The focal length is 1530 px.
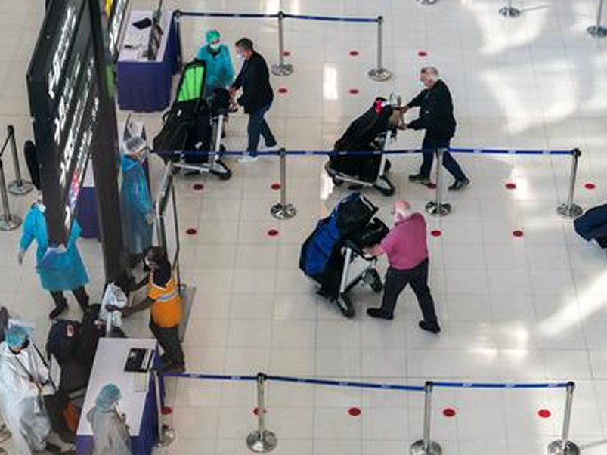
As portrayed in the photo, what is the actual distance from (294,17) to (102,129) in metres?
6.40

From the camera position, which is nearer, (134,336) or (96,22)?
(96,22)

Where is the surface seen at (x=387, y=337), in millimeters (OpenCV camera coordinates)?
(819, 1074, 14914)

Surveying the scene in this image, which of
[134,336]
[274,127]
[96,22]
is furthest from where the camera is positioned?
[274,127]

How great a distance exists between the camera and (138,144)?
15.1 meters

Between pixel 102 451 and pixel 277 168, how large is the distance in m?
5.59

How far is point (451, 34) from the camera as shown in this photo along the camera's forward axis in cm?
1974

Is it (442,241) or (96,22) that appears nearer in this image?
(96,22)

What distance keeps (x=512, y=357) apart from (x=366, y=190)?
3116 mm

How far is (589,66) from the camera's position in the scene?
19013mm

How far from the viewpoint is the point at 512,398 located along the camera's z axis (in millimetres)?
14147

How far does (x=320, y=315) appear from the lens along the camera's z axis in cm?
1522

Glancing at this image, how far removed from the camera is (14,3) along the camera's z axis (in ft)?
68.0

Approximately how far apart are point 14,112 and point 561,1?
24.2 feet

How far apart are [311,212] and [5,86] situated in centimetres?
464

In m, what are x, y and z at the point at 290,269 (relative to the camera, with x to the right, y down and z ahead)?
(-0.13, 0.43, 15.82)

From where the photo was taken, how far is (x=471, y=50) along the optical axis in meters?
19.4

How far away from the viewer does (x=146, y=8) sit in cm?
2036

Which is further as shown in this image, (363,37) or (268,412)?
(363,37)

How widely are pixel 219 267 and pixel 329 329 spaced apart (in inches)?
59.7

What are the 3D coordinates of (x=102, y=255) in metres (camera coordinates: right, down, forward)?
(-2.09, 0.29, 15.92)

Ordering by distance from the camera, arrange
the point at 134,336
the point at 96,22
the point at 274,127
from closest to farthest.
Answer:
the point at 96,22 → the point at 134,336 → the point at 274,127

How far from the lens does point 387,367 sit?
14.6m
